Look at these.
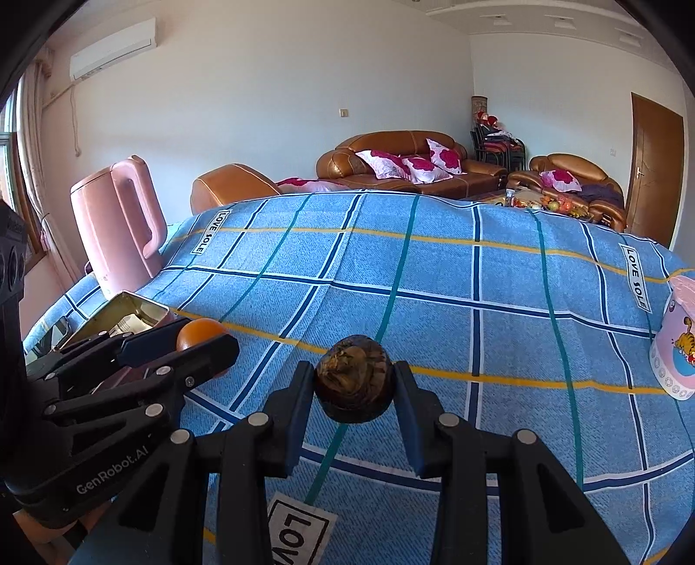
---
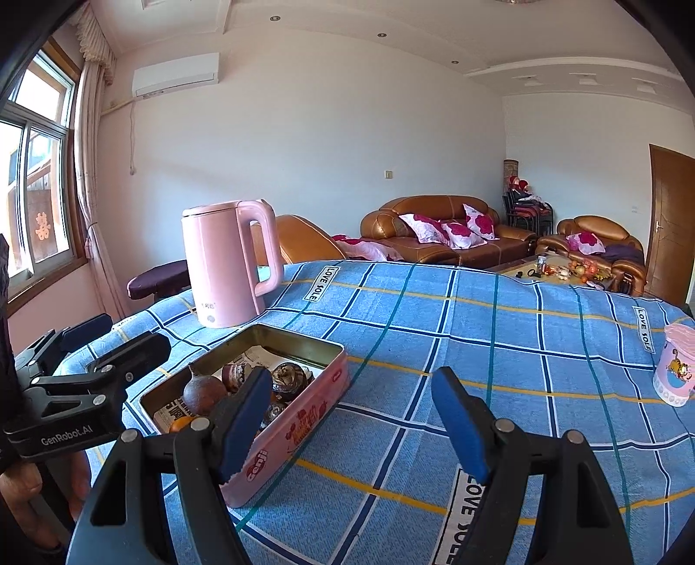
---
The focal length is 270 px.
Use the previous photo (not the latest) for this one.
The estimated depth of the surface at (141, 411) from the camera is 6.3 cm.
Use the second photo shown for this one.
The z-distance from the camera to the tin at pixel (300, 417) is 21.6 cm.
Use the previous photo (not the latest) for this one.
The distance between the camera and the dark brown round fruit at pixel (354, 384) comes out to 10.3 cm.
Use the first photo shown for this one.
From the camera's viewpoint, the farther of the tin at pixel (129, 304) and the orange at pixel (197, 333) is the tin.
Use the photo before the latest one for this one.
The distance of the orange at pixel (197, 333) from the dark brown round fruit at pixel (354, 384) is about 9.2 cm.
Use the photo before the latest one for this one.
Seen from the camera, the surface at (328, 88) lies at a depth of 198.4 cm.
